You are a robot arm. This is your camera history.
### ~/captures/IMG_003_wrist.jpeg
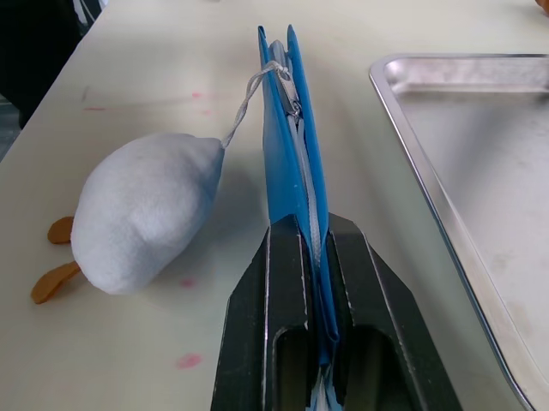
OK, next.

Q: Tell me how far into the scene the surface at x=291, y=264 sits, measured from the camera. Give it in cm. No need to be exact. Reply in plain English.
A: The scene depth at the surface at x=291, y=264 is 7 centimetres.
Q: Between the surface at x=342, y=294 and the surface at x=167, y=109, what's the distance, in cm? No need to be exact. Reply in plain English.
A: The surface at x=167, y=109 lies at a distance from the surface at x=342, y=294 of about 24 centimetres.
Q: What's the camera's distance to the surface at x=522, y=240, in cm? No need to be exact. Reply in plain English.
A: The estimated depth of the surface at x=522, y=240 from the camera is 18 centimetres.
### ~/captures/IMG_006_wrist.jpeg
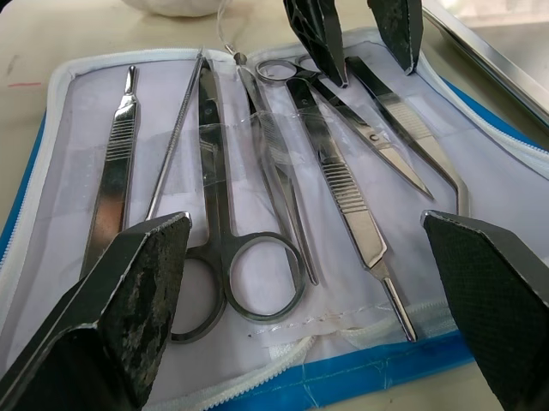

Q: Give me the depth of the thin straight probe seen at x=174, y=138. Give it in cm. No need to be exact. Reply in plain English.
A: In camera coordinates, the thin straight probe seen at x=174, y=138 has a depth of 13 centimetres.
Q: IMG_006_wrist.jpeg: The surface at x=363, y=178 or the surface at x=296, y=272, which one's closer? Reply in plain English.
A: Depth-wise, of the surface at x=296, y=272 and the surface at x=363, y=178, the nearer is the surface at x=296, y=272.
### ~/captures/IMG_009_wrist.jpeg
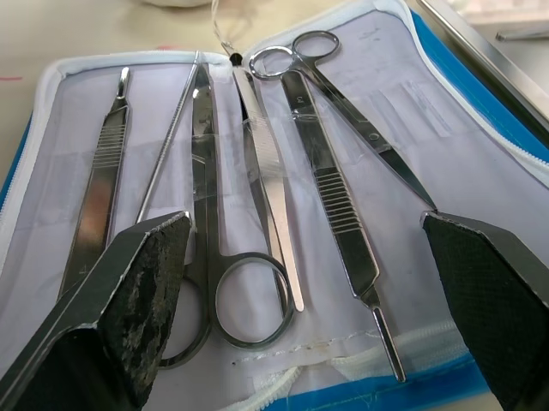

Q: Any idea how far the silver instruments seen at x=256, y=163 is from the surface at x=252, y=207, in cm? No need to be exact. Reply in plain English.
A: distance from the silver instruments seen at x=256, y=163 to the surface at x=252, y=207 is roughly 2 centimetres
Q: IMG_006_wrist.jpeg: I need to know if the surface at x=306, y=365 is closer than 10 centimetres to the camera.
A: yes
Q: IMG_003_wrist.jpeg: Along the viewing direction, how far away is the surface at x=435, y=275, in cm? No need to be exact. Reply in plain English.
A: From the lens, the surface at x=435, y=275 is about 16 centimetres away.
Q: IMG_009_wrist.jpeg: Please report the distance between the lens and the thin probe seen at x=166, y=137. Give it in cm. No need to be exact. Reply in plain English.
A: The thin probe seen at x=166, y=137 has a depth from the camera of 13 centimetres.
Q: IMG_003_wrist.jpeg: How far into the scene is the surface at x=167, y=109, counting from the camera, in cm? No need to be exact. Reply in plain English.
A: The distance from the camera to the surface at x=167, y=109 is 26 centimetres.
